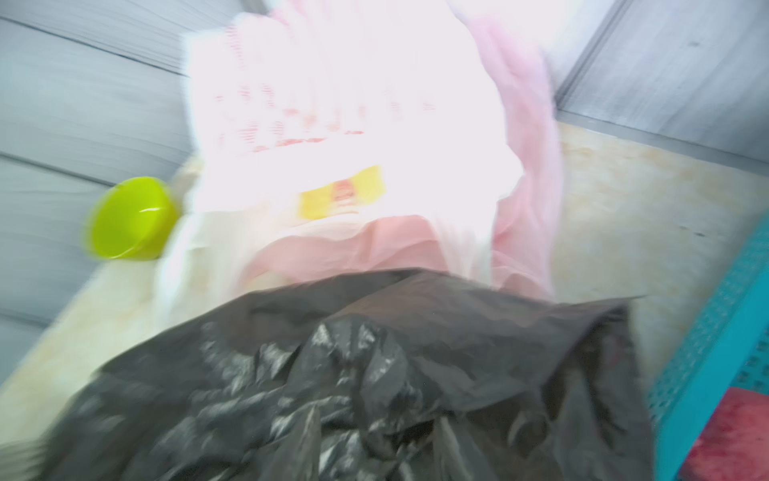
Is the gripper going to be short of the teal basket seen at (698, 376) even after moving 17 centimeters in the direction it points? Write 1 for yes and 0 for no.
0
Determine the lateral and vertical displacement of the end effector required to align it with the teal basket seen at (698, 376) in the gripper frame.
Shift 23.0 centimeters right and 7.2 centimeters down.
